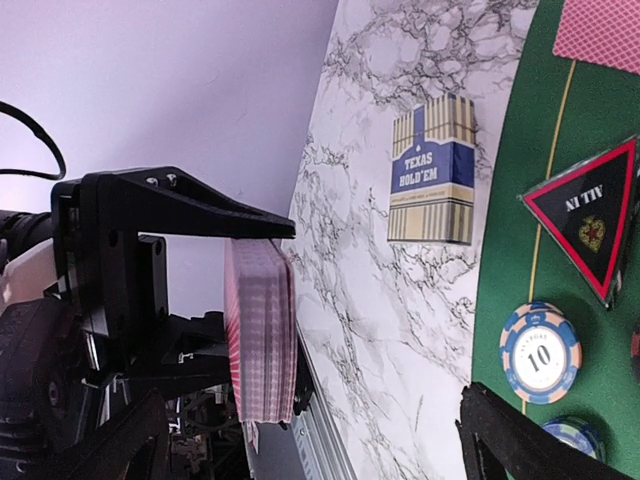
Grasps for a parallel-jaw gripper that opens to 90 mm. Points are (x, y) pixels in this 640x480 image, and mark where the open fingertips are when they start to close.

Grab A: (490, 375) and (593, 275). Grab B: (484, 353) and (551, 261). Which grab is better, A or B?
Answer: A

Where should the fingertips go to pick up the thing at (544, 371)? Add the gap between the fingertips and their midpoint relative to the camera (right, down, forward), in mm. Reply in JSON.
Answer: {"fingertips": [[509, 391], [586, 295]], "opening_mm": 61, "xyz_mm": [103, 49, 122]}

